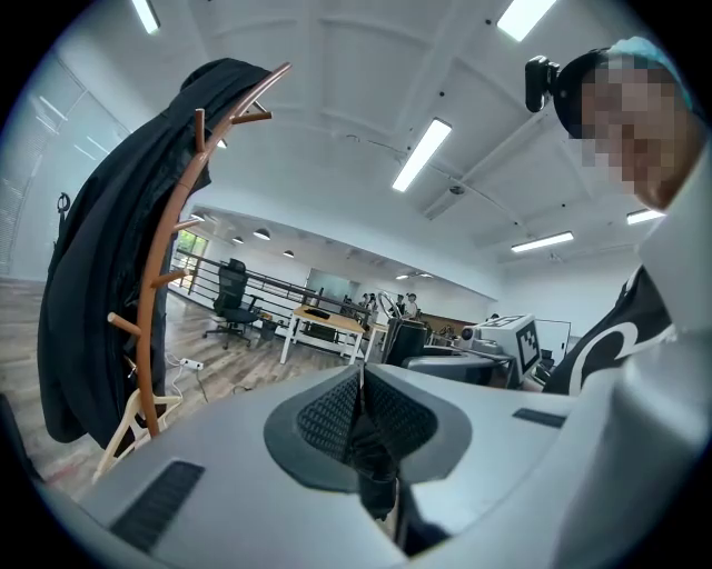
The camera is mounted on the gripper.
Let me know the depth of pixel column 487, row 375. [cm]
14.0 cm from the camera.
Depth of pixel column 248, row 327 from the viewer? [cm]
Estimated at 293.0 cm.
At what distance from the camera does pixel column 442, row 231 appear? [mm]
Approximately 3617 mm.
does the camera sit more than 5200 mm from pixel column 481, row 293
No
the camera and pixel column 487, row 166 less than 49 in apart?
No
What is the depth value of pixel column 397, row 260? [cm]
Roughly 351.0 cm from the viewpoint.
